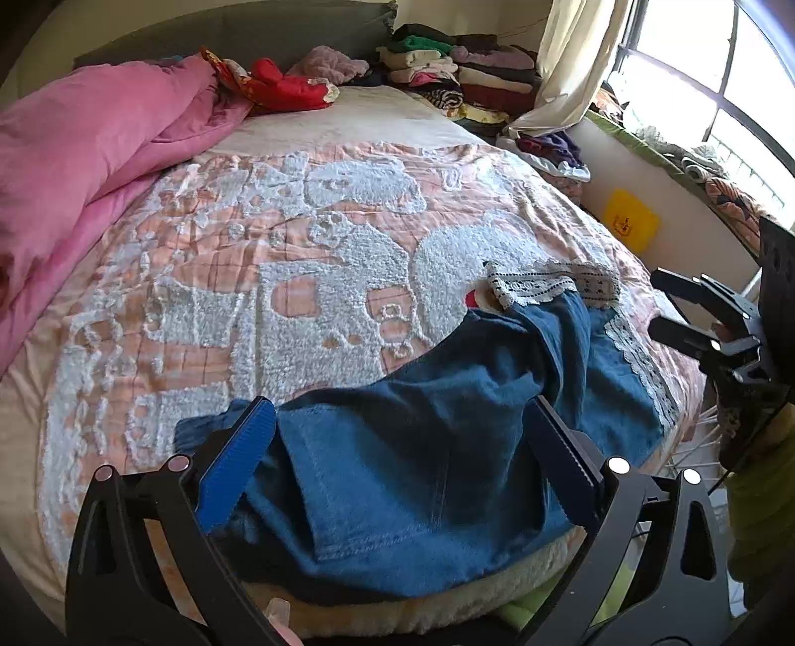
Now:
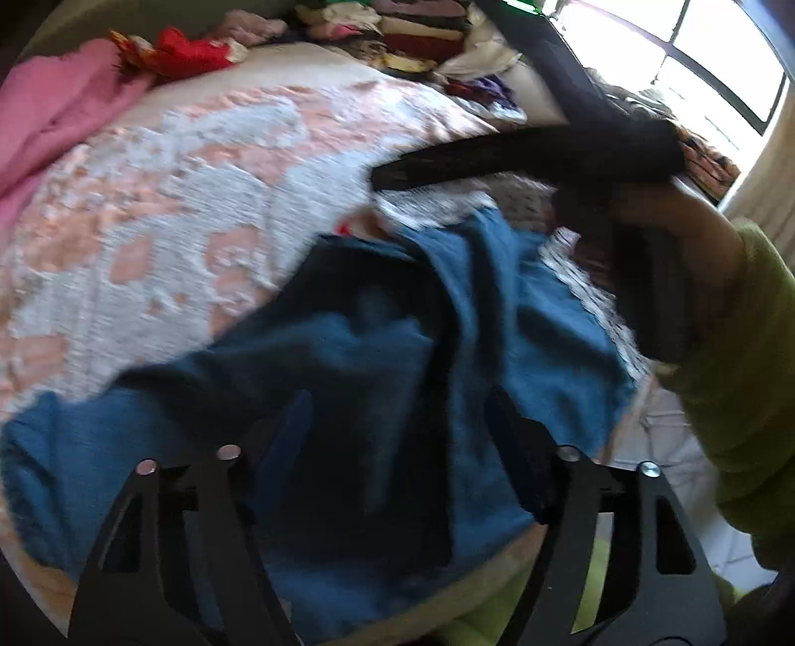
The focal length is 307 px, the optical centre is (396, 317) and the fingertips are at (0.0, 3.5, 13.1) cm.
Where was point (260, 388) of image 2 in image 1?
[445, 410]
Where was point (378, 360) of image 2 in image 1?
[516, 398]
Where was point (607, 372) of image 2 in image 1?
[644, 419]
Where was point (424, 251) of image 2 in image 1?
[535, 326]
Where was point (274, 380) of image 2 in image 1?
[461, 406]
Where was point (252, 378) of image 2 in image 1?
[440, 403]
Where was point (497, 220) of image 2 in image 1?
[578, 302]
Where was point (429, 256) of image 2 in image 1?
[538, 330]
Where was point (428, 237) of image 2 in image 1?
[533, 314]
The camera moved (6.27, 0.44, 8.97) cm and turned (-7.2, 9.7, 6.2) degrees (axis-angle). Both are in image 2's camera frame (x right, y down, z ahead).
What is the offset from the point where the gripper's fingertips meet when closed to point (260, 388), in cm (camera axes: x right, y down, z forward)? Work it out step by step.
In image 1: (445, 410)
Lens distortion: too large to triangulate
Depth ≈ 12.0 cm
Right of the camera ≈ -5.8 cm
Down from the camera ≈ 3.1 cm
Offset = (right, down, depth) - fingertips = (-5.8, 3.1, 12.0) - (0.0, 3.5, 13.1) = (-5.8, -0.4, -1.1) cm
Between the fingers? no
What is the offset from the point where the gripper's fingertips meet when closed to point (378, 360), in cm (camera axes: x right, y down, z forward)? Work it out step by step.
In image 1: (516, 398)
Lens distortion: too large to triangulate
Depth ≈ 14.1 cm
Right of the camera = (x - centre x) * depth / focal length = (378 - 396) * 14.1 / 307 = -0.8 cm
Down from the camera = (y - centre y) * depth / focal length = (360 - 317) * 14.1 / 307 = 2.0 cm
Offset = (right, down, depth) - fingertips = (-0.8, 2.0, 14.1) - (0.0, 3.5, 13.1) = (-0.8, -1.5, 1.0) cm
Between the fingers? maybe
